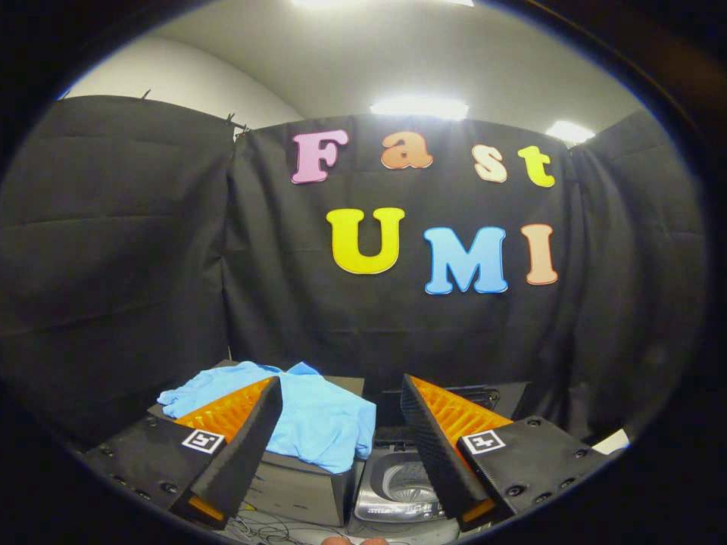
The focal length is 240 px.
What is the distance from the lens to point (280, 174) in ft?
3.127

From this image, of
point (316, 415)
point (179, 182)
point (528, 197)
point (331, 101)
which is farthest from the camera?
point (331, 101)

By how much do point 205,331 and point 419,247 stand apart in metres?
0.966

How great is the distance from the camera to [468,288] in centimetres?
91.3

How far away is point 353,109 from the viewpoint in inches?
81.18

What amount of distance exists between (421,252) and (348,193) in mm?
412

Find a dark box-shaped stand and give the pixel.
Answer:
(304, 489)

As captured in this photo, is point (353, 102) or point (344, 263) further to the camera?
point (353, 102)

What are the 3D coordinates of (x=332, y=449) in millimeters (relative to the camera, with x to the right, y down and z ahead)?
(-38, 276, 243)

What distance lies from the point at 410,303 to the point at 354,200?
0.534 meters

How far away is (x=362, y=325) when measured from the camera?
3.192 feet

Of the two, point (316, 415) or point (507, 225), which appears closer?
point (316, 415)

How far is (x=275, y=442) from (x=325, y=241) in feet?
2.800

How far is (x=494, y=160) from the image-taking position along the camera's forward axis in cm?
87.3

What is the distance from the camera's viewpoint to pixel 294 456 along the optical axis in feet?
0.731

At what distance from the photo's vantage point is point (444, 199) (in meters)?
0.926

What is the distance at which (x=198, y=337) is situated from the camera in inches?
30.67

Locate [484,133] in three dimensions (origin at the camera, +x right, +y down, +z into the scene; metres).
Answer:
(0.592, -0.764, 0.870)
